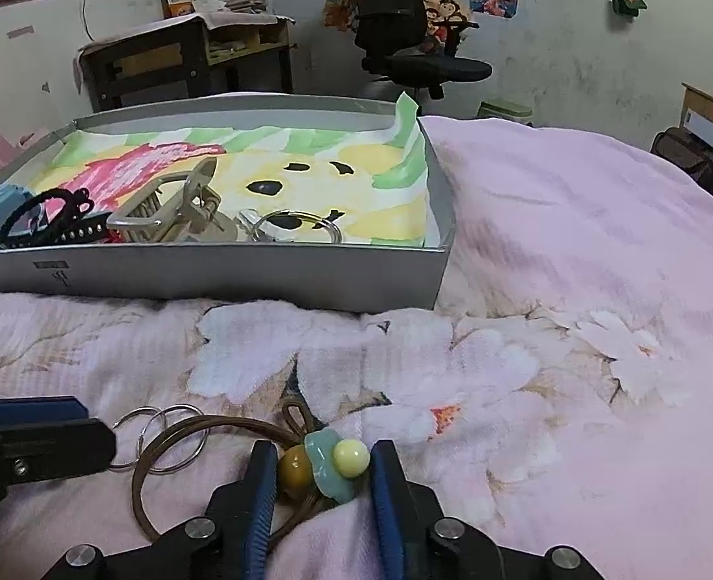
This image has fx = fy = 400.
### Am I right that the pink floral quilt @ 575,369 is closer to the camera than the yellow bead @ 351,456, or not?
No.

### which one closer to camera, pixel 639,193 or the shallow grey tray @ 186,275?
shallow grey tray @ 186,275

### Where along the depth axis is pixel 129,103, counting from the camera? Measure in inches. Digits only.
38.5

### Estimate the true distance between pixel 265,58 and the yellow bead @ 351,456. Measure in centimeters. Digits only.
215.7

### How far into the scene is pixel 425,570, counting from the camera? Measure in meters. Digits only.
0.064

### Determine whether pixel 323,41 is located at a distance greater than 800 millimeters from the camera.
Yes.

